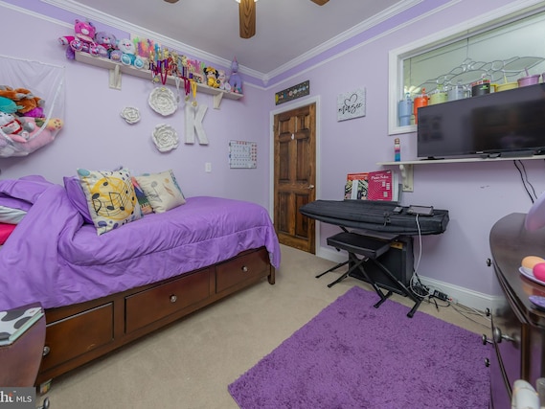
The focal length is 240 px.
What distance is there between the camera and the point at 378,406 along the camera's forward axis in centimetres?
116

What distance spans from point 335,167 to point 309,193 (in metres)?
0.53

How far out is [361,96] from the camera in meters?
2.61

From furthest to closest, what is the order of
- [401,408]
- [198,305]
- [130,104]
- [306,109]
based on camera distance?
[306,109] > [130,104] > [198,305] > [401,408]

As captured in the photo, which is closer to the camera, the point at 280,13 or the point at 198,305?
the point at 198,305

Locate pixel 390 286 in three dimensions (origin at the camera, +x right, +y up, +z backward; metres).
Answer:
(1.09, -0.76, -2.21)

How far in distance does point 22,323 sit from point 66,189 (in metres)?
0.86

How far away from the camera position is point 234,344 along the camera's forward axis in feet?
5.27

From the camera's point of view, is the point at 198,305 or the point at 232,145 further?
the point at 232,145

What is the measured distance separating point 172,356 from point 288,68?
11.6 ft

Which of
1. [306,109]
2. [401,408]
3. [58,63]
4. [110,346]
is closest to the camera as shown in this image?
[401,408]

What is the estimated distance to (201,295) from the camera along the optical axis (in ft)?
6.12

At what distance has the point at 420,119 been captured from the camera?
2045 millimetres

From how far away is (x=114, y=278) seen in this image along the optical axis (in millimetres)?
1398

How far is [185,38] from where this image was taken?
9.12 feet

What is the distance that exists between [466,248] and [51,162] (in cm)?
372

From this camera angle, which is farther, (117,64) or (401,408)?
(117,64)

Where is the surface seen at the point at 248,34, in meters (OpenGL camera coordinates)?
(-0.17, 1.26, -1.79)

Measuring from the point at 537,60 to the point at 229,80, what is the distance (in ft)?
9.87

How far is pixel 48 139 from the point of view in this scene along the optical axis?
2.09m

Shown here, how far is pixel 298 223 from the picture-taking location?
3.55 metres

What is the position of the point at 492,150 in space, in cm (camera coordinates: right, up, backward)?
(161, 39, -173)

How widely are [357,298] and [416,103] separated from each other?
1833 millimetres
